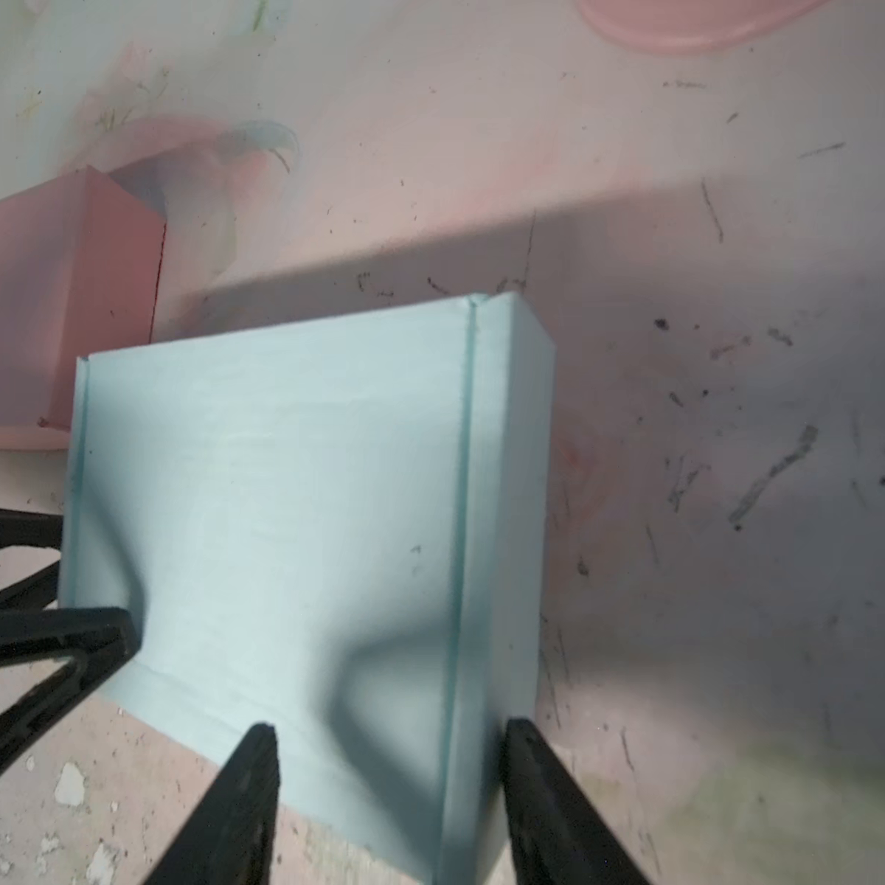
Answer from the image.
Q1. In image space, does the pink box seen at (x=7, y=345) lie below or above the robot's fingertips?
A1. above

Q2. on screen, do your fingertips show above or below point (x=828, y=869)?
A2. above

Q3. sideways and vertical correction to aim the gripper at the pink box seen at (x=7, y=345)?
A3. left by 0.160 m, up by 0.033 m

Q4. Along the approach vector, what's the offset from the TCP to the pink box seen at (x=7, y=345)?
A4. 0.155 m

